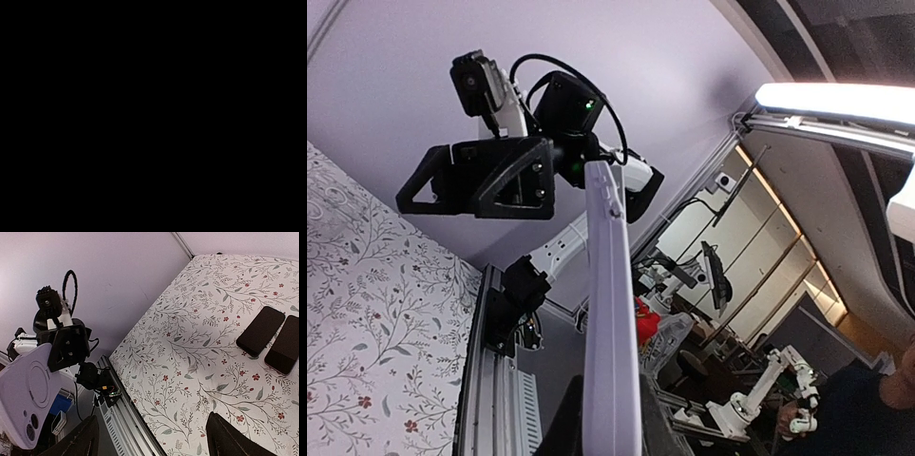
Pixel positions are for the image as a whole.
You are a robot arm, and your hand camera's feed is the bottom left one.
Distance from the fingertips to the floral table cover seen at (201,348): 37 cm.
